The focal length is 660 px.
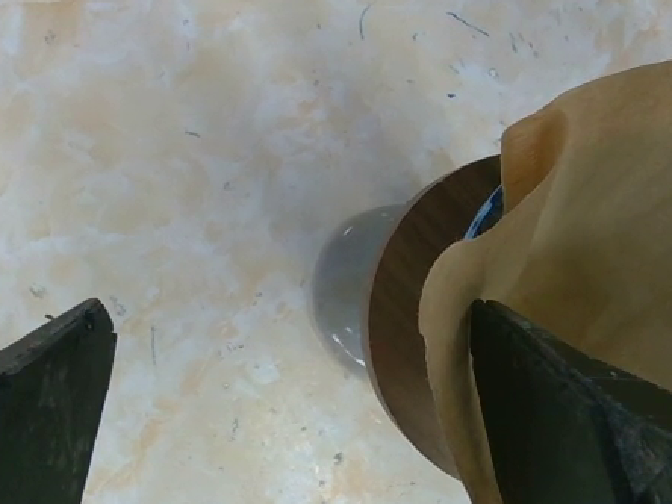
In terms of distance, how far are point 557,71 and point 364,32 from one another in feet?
0.343

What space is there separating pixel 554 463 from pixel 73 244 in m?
0.259

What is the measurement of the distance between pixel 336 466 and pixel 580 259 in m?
0.205

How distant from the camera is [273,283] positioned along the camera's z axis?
12.67 inches

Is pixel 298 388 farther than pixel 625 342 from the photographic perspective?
Yes

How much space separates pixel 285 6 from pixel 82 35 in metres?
0.101

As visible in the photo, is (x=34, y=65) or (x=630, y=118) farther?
(x=34, y=65)

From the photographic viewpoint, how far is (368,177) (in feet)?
1.084

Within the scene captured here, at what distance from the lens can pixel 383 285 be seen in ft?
0.604

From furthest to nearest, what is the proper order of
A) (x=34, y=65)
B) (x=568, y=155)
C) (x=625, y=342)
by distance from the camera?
(x=34, y=65)
(x=625, y=342)
(x=568, y=155)

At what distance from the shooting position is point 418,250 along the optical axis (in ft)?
0.607

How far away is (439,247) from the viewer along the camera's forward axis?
7.31 inches

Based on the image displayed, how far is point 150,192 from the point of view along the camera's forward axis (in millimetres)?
312

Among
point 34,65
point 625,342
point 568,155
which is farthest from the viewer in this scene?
point 34,65

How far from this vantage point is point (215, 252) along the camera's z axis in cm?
31.7

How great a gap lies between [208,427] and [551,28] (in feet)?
0.885

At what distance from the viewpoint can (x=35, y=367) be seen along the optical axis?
10.2 centimetres

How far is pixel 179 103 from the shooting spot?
0.315 m

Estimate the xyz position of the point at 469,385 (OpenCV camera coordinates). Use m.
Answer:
(0.026, 0.026, 0.133)

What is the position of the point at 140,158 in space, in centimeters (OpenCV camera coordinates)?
(-9.6, -4.6, 31.2)

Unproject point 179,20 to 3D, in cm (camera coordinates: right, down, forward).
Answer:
(-7.8, -11.5, 31.5)

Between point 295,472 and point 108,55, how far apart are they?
0.224 meters

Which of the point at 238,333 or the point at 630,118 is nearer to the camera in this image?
the point at 630,118
